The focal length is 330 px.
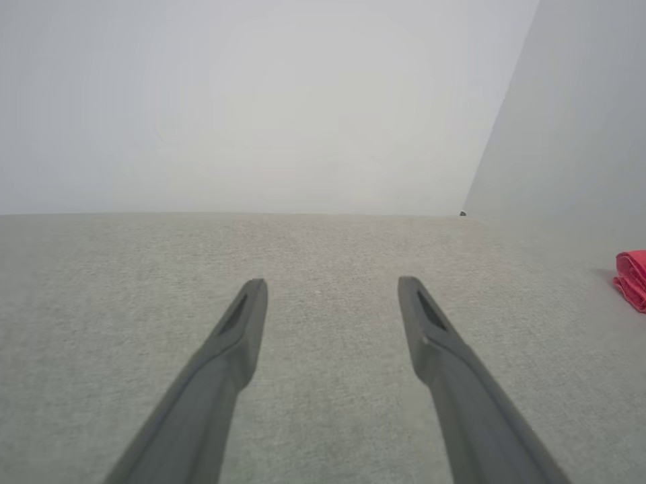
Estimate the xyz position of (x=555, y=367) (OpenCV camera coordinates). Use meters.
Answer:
(0.169, 0.091, 0.231)

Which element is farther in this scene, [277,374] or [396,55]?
[396,55]

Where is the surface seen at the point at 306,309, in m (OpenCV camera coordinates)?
(-0.012, 0.050, 0.252)

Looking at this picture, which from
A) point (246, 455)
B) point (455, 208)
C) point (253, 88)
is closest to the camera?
point (246, 455)

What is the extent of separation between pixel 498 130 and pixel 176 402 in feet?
2.423

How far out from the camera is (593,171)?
1.871 feet

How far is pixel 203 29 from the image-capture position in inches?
17.63

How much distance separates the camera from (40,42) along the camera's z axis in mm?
414

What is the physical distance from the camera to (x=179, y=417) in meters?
0.063

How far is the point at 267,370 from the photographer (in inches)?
8.02

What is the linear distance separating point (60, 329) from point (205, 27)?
422mm

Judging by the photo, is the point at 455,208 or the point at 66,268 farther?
the point at 455,208

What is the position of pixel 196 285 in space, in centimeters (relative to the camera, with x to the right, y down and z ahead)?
(-9.8, 3.3, 26.5)

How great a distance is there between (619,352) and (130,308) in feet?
1.243

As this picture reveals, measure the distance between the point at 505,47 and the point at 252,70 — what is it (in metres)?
0.448

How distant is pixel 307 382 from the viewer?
0.657ft

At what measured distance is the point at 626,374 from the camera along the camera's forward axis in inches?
9.22

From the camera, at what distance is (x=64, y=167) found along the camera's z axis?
0.499 metres

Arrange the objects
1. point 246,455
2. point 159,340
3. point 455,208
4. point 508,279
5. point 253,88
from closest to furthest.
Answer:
point 246,455
point 159,340
point 508,279
point 253,88
point 455,208

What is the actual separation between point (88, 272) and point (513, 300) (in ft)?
1.181

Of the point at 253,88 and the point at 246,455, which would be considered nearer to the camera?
the point at 246,455

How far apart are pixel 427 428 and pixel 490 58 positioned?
0.625 m

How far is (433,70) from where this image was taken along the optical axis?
551 millimetres
